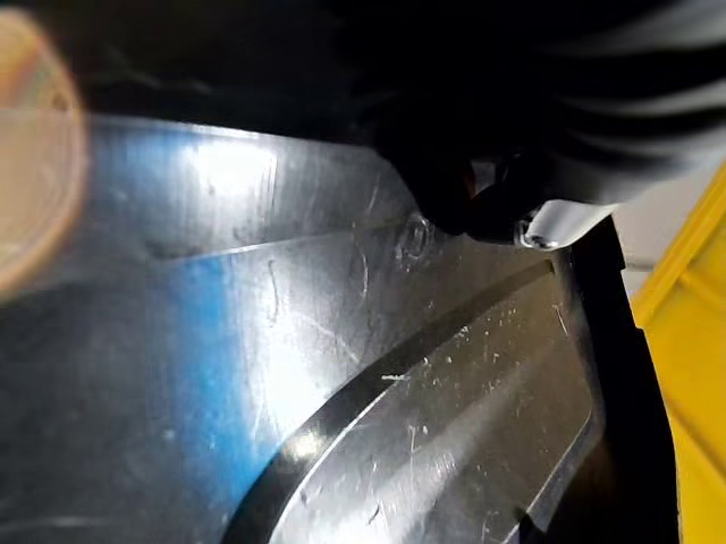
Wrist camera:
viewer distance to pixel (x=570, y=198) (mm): 62
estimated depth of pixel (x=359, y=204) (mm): 89
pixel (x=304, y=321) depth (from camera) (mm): 70
